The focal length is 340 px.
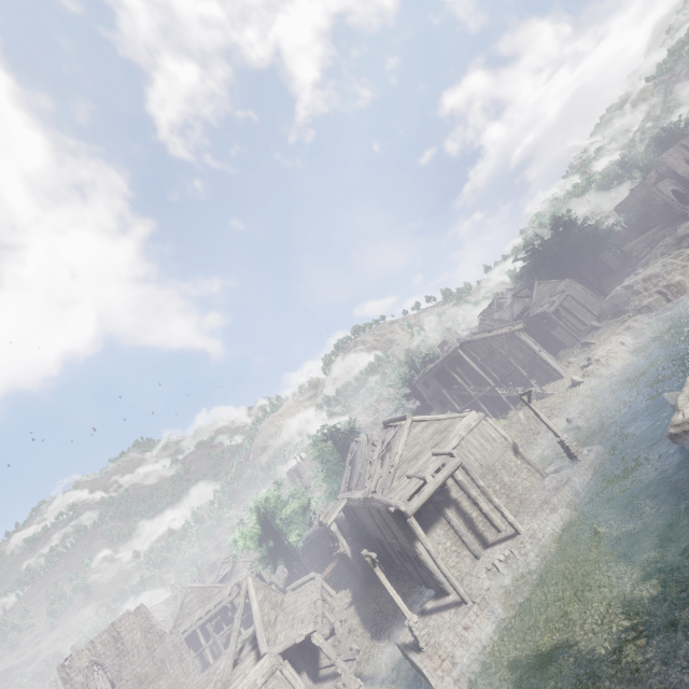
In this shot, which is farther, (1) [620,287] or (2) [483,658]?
(1) [620,287]

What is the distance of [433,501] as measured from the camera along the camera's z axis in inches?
809

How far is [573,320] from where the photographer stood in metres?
43.1

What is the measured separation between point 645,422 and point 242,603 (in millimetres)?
27005

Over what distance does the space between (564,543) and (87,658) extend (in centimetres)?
3792

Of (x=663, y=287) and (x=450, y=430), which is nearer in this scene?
(x=450, y=430)

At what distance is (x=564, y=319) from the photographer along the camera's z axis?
42906 millimetres

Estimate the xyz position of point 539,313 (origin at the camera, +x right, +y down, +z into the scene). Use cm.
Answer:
(2338, -367, 4122)

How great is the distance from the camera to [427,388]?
41875 mm

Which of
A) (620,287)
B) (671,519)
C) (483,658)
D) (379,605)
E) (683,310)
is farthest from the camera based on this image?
(620,287)

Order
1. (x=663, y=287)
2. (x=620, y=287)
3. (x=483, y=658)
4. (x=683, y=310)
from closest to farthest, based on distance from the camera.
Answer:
(x=483, y=658) → (x=683, y=310) → (x=663, y=287) → (x=620, y=287)

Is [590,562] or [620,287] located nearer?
[590,562]

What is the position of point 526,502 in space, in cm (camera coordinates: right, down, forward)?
(1135, 981, 2142)

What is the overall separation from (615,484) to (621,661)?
9.70m

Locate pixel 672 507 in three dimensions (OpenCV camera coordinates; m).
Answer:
(13.72, 6.82, 14.41)

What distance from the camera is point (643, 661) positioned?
10.4 m

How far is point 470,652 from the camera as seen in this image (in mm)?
15320

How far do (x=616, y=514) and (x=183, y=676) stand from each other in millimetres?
37892

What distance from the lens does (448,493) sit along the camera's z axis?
2102 cm

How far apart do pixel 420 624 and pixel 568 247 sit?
51.2m

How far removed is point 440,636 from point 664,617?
29.5 ft

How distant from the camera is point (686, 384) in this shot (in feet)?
58.9

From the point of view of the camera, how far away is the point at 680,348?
83.0ft
